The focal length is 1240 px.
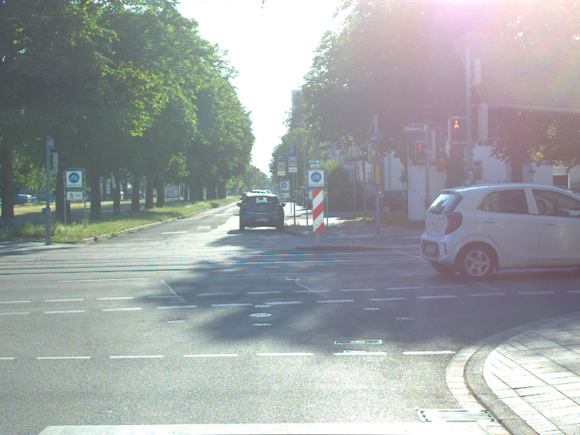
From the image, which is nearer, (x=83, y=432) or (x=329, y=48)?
(x=83, y=432)

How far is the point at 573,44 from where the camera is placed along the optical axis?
36.4 m

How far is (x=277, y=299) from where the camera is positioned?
16.8 meters

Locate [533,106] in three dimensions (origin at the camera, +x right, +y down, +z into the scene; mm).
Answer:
(7304, -3324, 37300)

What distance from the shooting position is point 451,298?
16577 millimetres

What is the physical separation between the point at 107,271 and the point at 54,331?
8268mm

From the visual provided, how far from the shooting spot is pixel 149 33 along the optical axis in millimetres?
50628

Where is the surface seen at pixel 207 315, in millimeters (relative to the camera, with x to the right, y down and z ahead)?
(-994, 1170, 15006)

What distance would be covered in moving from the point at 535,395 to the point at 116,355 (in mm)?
4220

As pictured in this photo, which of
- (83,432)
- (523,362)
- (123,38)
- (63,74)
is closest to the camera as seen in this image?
(83,432)

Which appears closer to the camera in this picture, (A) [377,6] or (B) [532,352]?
(B) [532,352]

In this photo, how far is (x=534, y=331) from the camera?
13356 millimetres

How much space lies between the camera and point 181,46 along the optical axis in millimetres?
52158

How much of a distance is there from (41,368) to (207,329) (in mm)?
3113

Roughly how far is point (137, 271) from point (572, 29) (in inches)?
888

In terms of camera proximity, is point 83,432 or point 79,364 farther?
point 79,364

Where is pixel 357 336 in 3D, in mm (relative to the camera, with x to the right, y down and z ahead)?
(710, 1248, 13054)

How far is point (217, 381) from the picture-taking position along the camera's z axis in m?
10.0

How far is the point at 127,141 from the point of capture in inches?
2548

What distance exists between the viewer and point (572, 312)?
49.8ft

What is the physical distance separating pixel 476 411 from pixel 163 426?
7.44 feet

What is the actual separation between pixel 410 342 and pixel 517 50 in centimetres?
2672

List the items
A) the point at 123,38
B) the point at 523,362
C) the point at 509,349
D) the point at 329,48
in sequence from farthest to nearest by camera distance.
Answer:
the point at 329,48 > the point at 123,38 > the point at 509,349 > the point at 523,362
